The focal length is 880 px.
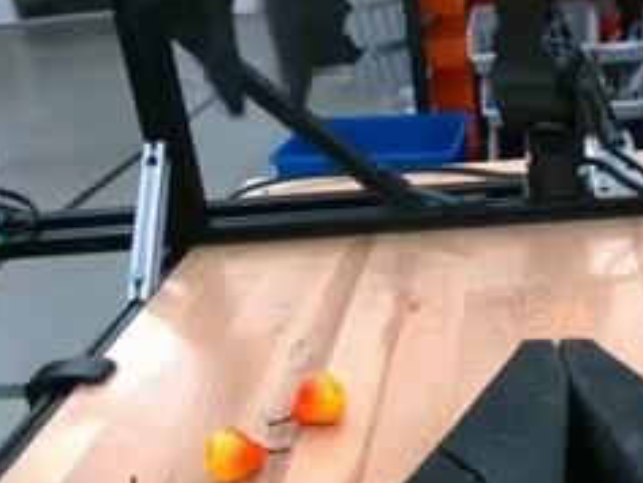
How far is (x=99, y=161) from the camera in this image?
3825 mm

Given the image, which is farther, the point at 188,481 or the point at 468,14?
the point at 468,14

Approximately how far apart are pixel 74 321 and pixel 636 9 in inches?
78.36

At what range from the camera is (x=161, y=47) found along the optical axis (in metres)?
0.84

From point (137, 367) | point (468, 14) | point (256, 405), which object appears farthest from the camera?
point (468, 14)

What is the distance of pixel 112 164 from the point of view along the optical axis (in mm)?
3770

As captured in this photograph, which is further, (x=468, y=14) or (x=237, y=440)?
(x=468, y=14)

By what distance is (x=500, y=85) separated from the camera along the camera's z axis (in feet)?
2.48

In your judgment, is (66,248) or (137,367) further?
(66,248)

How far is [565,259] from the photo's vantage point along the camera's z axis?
734 mm

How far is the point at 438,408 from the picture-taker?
0.57 meters

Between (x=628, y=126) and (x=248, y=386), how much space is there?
213.4cm

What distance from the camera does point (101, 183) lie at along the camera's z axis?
361.5 centimetres

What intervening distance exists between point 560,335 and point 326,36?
0.935ft

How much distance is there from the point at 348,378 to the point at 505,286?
6.68 inches

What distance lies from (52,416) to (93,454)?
73 mm

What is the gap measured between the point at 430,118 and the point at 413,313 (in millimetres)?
2010

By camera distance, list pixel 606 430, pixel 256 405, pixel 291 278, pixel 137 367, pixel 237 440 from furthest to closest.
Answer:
pixel 291 278 → pixel 137 367 → pixel 256 405 → pixel 237 440 → pixel 606 430

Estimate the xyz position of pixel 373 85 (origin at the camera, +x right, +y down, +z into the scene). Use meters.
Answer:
(0.206, -0.595, 3.348)

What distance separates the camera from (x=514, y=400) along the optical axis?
0.277 ft

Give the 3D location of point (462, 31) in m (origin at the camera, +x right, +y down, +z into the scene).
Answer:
(0.490, -0.724, 2.971)

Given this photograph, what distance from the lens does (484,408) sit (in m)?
0.08

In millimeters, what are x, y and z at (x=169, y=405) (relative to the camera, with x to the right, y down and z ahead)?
(-101, 113, 632)
